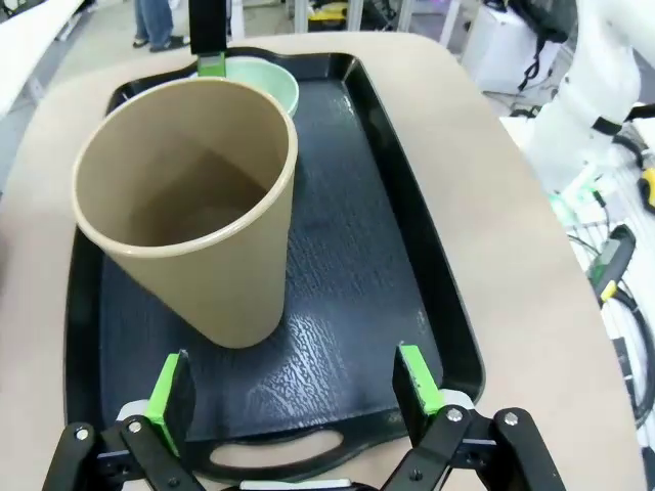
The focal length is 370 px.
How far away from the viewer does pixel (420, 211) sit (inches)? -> Approximately 11.5 inches.
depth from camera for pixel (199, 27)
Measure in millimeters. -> Roughly 243 millimeters.
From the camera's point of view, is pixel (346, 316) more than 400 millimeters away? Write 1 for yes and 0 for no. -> 0
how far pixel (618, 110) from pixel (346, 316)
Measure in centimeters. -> Approximately 47.0 centimeters.
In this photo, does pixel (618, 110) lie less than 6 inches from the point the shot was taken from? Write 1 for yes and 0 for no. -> 0
